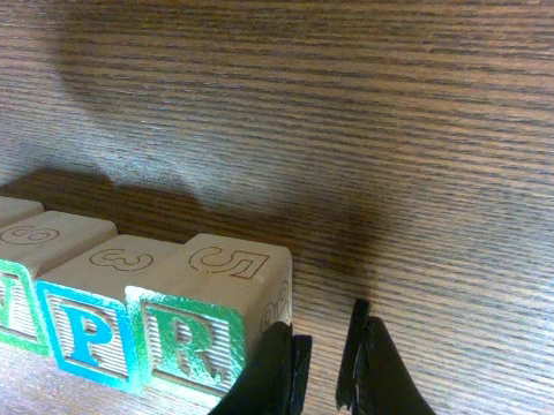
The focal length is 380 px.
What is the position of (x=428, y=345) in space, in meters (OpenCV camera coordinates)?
(0.041, 0.037, 0.098)

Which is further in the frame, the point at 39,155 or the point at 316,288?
the point at 39,155

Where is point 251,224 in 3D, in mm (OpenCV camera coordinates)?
(-7, 5, 106)

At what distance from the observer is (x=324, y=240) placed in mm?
99

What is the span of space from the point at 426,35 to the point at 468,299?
0.063 metres

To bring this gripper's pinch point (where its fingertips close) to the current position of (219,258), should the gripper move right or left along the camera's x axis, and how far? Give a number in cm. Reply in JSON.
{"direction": "left", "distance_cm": 2.1}

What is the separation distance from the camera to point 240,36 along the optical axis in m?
0.090

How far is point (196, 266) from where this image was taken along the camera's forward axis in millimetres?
94

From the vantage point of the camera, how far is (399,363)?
0.067m

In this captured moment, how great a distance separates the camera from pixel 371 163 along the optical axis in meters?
0.088

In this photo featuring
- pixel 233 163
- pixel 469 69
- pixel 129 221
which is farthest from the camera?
pixel 129 221

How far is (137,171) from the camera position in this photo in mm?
115

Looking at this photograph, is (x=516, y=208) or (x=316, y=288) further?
(x=316, y=288)

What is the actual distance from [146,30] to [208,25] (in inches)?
0.72

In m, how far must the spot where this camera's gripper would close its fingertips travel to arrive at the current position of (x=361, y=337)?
0.016

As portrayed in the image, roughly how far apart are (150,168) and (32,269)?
39 millimetres

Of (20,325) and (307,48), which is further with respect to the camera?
(20,325)

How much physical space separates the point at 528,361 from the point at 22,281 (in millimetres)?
130

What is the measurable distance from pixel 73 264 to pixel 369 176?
8.2cm

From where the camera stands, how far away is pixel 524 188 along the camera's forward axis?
7.7cm

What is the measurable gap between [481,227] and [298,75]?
0.182ft

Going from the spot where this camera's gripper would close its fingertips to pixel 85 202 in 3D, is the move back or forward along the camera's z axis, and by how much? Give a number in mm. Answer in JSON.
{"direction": "forward", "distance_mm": 32}

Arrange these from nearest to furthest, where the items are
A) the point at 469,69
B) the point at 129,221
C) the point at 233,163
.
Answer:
the point at 469,69 → the point at 233,163 → the point at 129,221

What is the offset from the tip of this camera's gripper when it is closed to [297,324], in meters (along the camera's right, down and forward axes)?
(0.000, 0.000, 0.017)

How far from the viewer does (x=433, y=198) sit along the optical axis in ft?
0.280

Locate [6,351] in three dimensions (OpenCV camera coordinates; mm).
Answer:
(-123, 66, 178)

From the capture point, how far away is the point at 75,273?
0.100 m
